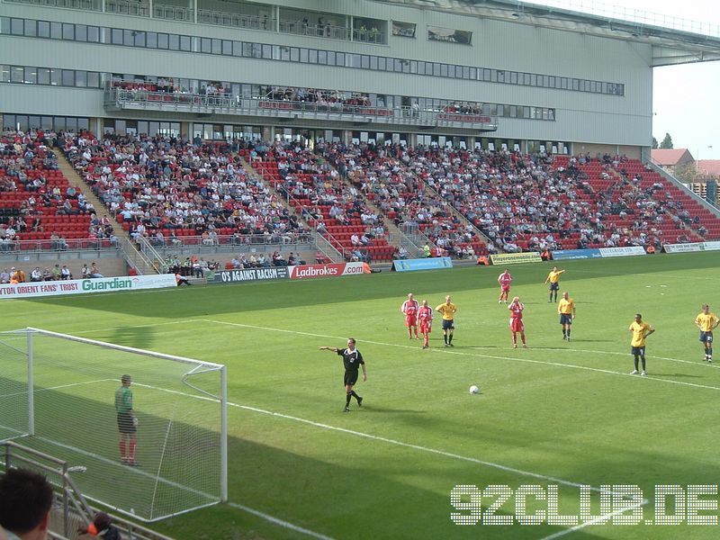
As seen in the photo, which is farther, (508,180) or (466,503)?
(508,180)

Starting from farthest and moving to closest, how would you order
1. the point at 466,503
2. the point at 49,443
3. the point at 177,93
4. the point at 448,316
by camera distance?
the point at 177,93, the point at 448,316, the point at 49,443, the point at 466,503

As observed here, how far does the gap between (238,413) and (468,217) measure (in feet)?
161

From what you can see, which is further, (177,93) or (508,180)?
(508,180)

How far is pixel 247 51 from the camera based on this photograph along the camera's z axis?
2473 inches

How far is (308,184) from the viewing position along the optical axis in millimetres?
61875

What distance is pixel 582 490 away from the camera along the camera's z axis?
1436cm

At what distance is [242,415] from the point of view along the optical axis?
1936 cm

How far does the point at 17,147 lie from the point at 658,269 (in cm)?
4048

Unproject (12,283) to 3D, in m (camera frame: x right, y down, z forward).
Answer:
(-16.52, 0.66, 41.84)

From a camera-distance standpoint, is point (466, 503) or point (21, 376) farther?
point (21, 376)

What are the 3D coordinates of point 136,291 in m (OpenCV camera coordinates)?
(-11.43, 1.08, 45.00)

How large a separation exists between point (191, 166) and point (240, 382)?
1462 inches

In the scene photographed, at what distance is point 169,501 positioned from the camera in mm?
14109

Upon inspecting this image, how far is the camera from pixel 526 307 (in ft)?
126

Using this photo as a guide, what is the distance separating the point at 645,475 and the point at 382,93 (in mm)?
57259

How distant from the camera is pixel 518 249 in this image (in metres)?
64.8

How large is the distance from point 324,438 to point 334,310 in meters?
19.9

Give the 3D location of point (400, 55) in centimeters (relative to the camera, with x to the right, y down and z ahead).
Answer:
(327, -1712, 7025)

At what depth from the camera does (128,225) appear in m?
49.7

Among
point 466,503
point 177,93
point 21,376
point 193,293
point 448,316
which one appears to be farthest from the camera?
point 177,93

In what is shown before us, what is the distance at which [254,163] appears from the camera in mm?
61906

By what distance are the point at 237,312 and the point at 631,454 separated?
75.1 feet
